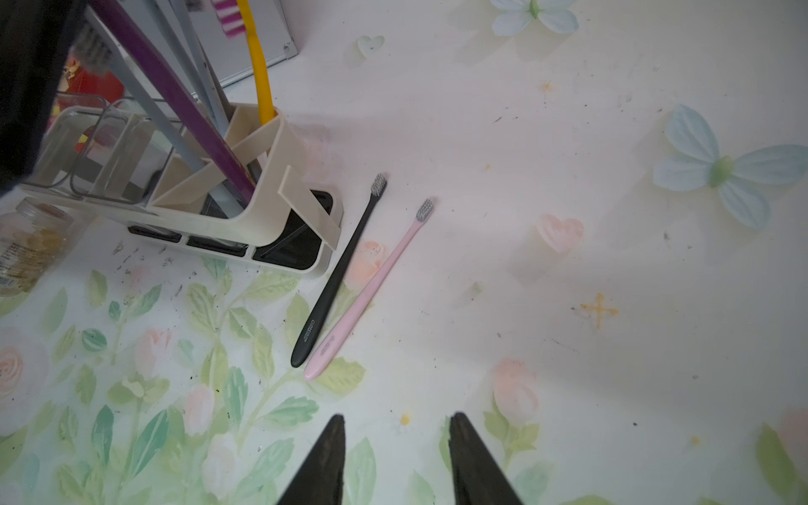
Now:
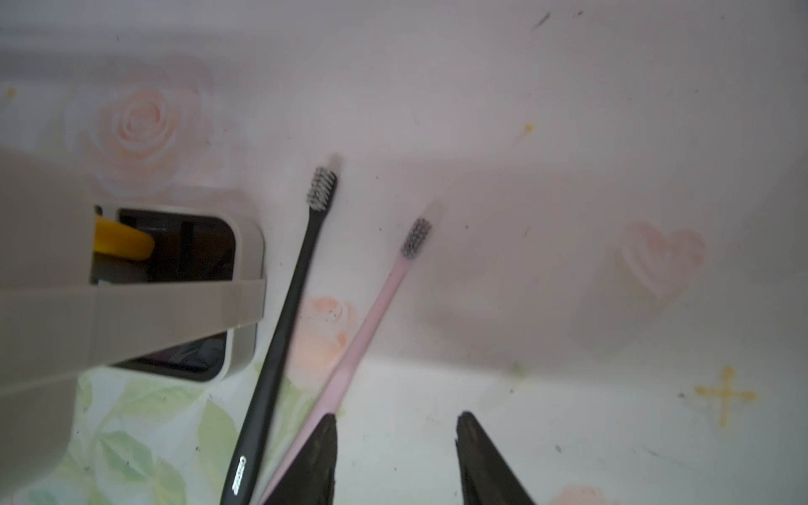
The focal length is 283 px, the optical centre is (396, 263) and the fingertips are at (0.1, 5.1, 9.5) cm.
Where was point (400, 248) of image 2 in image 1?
[416, 216]
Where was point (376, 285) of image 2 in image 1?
[400, 235]
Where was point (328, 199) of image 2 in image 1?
[381, 190]
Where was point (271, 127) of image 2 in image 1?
[356, 157]
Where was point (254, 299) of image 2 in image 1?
[334, 236]
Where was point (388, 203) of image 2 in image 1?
[412, 195]
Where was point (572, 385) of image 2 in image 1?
[507, 298]
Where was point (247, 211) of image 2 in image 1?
[337, 195]
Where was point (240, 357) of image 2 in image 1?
[322, 264]
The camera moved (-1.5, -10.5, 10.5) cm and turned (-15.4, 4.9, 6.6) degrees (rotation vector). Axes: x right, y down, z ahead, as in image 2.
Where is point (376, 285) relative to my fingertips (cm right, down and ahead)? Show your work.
Same point in image 1: (400, 235)
Lens distortion: small
Without the rotation = (400, 235) rotated by (15.4, -4.9, -6.6) degrees = (367, 155)
Disparity in y = 155 - 285 = -130 px
Pixels from centre = 155 - 263 = -108 px
Depth = (focal length · move down - pixels from centre · move ahead) / disparity = (283 · (-10.5) - (-108) · 10.5) / (-130) = (-2971.5 - (-1134)) / (-130) = -1837.5 / (-130) = 14.1 cm
Right of the camera = (x - centre x) · depth / focal length = (376 - 396) · 14.1 / 283 = -1.0 cm
Down from the camera = (y - centre y) · depth / focal length = (285 - 263) · 14.1 / 283 = 1.1 cm
From the fingertips = (right, down, depth) - fingertips = (-1.0, 1.1, 14.1) - (0.1, 5.1, 9.5) = (-1.1, -4.0, 4.6) cm
Would closing now pinch that exact spot? no
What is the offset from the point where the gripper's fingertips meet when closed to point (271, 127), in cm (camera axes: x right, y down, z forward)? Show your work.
Same point in image 1: (356, 157)
Lens distortion: small, but non-square pixels can throw off triangulation
Estimated depth ≈ 15.7 cm
Right of the camera ≈ -7.0 cm
Down from the camera ≈ -7.1 cm
From the fingertips = (right, down, depth) - fingertips = (-7.0, -7.1, 15.7) - (0.1, 5.1, 9.5) = (-7.1, -12.2, 6.2) cm
Would closing now pinch that exact spot? no
